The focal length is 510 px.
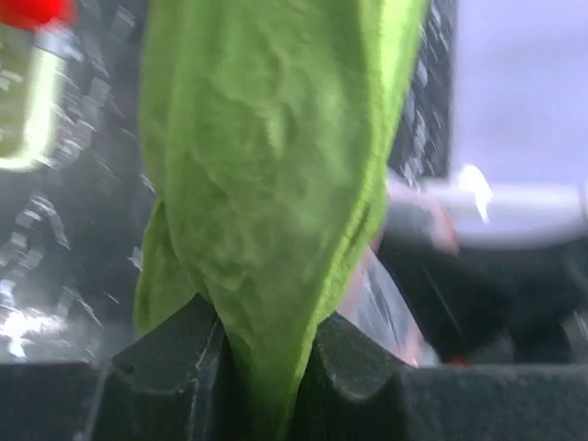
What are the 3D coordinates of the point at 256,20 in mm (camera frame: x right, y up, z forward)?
(-7, 39, 96)

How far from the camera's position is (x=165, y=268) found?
0.123m

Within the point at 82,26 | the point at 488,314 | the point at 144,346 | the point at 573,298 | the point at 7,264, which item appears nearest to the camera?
the point at 144,346

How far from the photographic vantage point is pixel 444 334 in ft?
1.027

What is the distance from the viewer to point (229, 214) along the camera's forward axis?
9.6 centimetres

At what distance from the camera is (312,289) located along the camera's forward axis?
0.092 metres

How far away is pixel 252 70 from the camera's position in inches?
3.77

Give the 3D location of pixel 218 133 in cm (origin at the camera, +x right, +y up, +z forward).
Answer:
(-1.5, 1.7, 9.7)

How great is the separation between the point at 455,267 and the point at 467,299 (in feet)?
0.064

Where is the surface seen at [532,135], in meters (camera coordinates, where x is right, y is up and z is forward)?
(0.404, 0.144, 0.863)

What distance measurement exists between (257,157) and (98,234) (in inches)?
12.04

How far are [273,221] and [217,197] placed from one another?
12 mm

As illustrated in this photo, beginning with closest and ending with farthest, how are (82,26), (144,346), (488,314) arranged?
(144,346) → (488,314) → (82,26)

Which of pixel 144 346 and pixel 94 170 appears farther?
pixel 94 170

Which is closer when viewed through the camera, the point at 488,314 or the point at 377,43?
the point at 377,43

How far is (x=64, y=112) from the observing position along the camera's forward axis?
0.340 metres

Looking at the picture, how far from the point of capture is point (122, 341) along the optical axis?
388mm

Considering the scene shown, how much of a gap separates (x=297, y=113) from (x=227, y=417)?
5.7 cm

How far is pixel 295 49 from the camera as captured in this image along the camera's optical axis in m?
0.095

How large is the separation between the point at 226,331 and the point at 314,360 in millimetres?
21

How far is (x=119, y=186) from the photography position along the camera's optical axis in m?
0.378

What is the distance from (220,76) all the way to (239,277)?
39 millimetres

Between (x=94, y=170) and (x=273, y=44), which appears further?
(x=94, y=170)
